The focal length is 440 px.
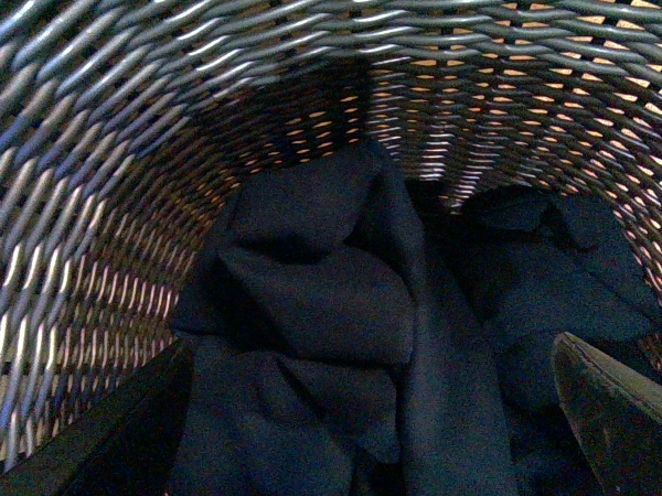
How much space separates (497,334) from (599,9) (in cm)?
13.9

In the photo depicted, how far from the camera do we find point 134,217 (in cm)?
21.6

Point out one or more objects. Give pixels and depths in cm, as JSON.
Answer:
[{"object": "dark navy clothes", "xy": [337, 332], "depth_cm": 18.1}, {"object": "woven wicker basket", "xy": [104, 178], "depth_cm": 18.5}]

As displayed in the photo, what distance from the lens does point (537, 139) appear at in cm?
23.6

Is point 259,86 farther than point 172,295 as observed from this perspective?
No

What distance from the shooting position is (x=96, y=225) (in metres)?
0.193

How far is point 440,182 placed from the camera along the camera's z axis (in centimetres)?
28.6

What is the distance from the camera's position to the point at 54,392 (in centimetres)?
18.1

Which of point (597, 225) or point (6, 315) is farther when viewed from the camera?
point (597, 225)

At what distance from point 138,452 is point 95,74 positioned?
13.1cm

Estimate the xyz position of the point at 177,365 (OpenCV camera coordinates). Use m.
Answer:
(-0.032, 0.024, 0.089)

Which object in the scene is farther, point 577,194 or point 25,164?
point 577,194

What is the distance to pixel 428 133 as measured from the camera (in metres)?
0.252

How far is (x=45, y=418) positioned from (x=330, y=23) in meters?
0.193

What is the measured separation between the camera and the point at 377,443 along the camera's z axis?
0.178 m

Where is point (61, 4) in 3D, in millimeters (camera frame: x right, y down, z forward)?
(-79, -72, 127)

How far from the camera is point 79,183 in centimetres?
17.6

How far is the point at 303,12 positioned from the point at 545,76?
0.113 metres
